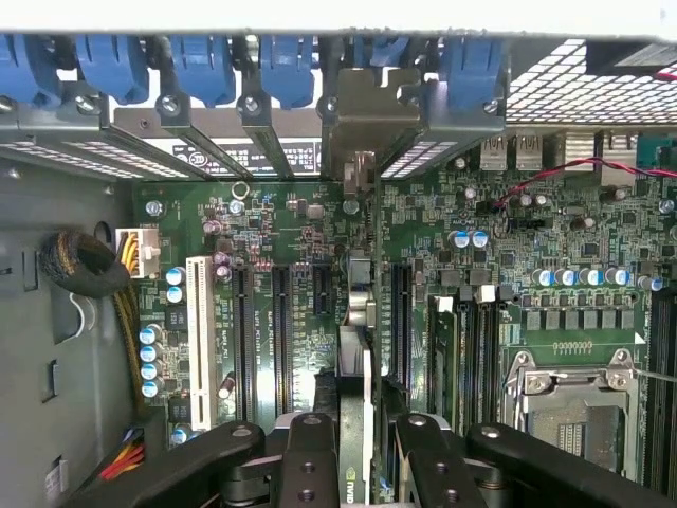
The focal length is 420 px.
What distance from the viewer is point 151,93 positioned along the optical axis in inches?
3.98

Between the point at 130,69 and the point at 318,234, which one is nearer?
the point at 130,69

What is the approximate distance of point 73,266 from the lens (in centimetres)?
15.0

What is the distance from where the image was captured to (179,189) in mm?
210

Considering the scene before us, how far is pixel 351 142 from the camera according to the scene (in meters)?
0.130

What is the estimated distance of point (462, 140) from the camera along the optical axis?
0.117 metres

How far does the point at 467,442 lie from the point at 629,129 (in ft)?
0.543

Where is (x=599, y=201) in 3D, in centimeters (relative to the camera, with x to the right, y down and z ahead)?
(13.9, -3.1, 22.0)

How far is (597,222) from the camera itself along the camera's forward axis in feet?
0.722

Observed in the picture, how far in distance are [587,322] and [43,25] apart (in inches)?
9.65

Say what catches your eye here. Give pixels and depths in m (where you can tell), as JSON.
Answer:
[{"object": "green motherboard", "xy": [266, 233], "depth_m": 0.213}, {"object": "gpu", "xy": [357, 319]}, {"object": "CPU socket", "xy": [571, 393], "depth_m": 0.222}]

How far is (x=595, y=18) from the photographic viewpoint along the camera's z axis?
6.6cm

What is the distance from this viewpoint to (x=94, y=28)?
0.063 m

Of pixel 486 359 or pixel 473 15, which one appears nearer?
pixel 473 15

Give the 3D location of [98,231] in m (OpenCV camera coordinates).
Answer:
(-0.110, -0.013, 0.191)

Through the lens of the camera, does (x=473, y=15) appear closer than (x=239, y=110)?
Yes

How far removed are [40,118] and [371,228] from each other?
14.6 cm

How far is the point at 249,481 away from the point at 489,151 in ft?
0.570
